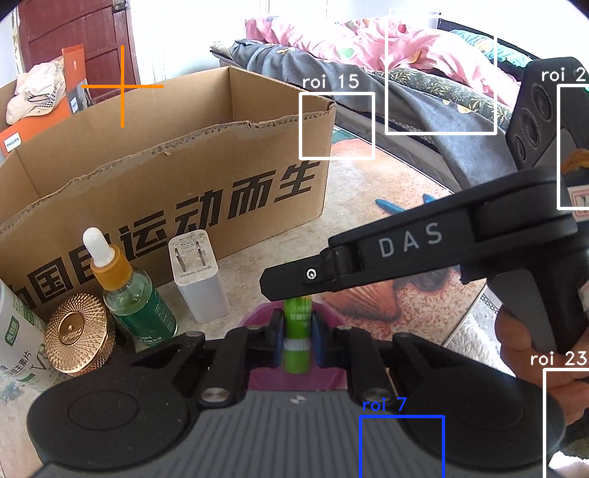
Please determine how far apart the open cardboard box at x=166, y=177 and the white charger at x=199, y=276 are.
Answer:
61 mm.
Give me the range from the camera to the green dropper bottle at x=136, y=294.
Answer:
131 mm.
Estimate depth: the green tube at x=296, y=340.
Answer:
136 mm.
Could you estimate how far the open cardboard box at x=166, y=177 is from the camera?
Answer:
141 mm.
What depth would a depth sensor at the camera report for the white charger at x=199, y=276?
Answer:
151 mm.
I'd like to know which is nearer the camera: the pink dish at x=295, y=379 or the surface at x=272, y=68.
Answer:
The pink dish at x=295, y=379.
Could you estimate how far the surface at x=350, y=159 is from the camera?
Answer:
337 mm.
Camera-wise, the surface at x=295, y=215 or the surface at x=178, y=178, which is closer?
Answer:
The surface at x=178, y=178.
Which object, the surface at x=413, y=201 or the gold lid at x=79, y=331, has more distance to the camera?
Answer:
The surface at x=413, y=201.
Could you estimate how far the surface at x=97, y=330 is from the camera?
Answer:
124 mm.
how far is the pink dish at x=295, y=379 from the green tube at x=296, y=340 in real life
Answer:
27 mm.
